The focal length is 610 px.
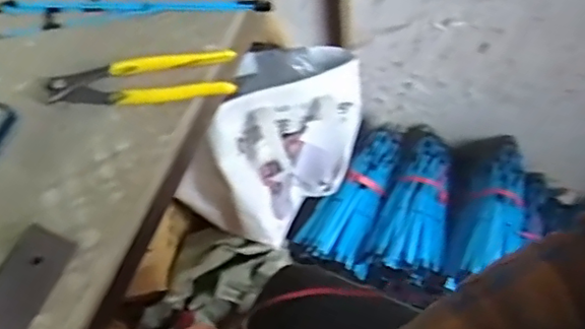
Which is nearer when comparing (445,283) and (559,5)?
(559,5)

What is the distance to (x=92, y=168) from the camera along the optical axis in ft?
1.65

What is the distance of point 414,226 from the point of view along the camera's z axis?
3.359ft

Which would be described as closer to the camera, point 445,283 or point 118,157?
point 118,157

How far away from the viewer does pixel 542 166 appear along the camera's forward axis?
114.1cm

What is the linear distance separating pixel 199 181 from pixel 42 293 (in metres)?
0.49

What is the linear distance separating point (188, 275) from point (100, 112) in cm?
55.4

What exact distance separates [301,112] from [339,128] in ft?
0.33

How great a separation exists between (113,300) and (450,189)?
24.03 inches

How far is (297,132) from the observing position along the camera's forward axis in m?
0.92

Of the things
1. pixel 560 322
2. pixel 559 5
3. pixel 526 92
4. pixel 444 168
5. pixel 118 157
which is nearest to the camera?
pixel 560 322

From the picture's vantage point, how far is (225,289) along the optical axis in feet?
3.47

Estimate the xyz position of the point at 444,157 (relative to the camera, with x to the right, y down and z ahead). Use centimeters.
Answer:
(27.7, -1.2, 111.5)

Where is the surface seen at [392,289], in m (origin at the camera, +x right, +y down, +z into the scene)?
(0.171, 0.215, 1.046)

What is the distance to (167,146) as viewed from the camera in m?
0.50

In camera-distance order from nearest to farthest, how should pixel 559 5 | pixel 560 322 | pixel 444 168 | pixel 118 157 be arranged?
pixel 560 322
pixel 118 157
pixel 559 5
pixel 444 168

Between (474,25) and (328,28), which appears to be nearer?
(474,25)

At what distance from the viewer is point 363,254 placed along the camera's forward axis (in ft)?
3.38

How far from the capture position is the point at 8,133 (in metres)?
0.53

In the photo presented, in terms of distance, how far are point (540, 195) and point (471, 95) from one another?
11.28 inches

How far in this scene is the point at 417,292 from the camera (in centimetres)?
103.1

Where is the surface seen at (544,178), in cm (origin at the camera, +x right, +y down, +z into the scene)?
(48.0, 2.6, 116.1)

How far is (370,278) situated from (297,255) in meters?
0.13
